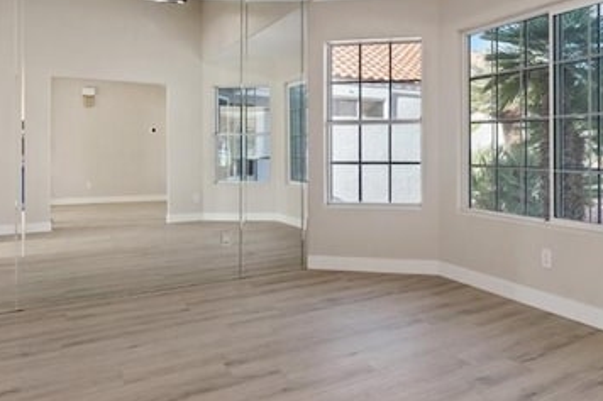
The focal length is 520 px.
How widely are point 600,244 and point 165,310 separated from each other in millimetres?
3055

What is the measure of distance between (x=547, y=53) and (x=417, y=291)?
208 cm

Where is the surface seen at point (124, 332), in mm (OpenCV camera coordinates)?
(-1081, 822, 3613)

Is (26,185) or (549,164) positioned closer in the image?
(549,164)

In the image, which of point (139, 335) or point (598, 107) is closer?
point (598, 107)

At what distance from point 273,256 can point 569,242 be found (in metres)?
2.77

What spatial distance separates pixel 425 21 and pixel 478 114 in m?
1.00

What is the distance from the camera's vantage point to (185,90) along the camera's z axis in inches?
192

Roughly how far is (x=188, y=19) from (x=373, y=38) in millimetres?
1656

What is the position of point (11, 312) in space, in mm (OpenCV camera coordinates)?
(-2032, 781, 4237)

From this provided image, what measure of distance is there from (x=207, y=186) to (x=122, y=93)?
107 cm

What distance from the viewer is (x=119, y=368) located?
3011 millimetres

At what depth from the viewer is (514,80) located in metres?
3.71

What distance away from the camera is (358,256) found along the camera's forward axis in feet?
15.9

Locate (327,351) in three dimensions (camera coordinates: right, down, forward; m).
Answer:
(0.17, 0.85, 3.03)

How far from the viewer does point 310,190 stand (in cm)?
497

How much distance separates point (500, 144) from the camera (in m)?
3.90

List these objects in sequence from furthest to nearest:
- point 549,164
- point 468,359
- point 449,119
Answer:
1. point 449,119
2. point 549,164
3. point 468,359

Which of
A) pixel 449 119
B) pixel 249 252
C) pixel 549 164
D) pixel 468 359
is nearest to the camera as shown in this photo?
pixel 468 359

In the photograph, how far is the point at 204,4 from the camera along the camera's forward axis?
4.72m

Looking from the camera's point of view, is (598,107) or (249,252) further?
(249,252)

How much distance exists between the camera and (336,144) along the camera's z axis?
492 centimetres

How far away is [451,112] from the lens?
426 cm
